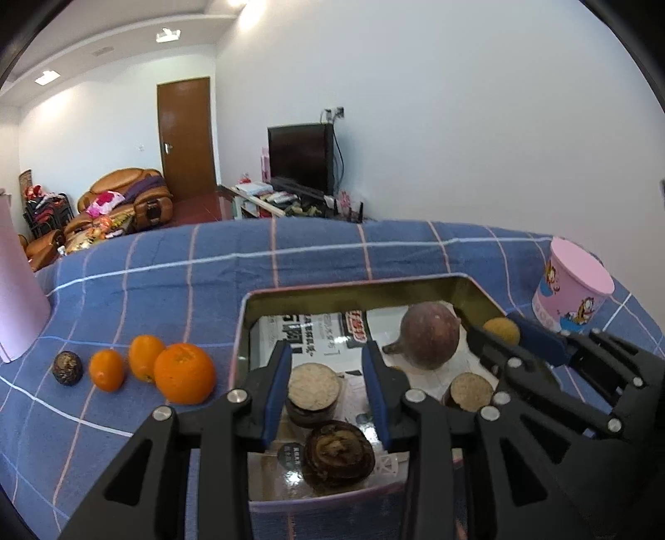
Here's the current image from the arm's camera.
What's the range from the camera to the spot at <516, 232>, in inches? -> Somewhere near 11.0 in.
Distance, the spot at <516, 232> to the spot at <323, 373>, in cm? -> Around 32.8 cm, point to point.
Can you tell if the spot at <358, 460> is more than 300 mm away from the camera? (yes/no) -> No
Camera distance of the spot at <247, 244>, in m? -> About 0.246 m from the camera.
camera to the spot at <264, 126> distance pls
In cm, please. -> The camera is 205.6 cm from the spot at <264, 126>.
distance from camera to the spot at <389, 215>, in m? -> Depth: 1.304 m.
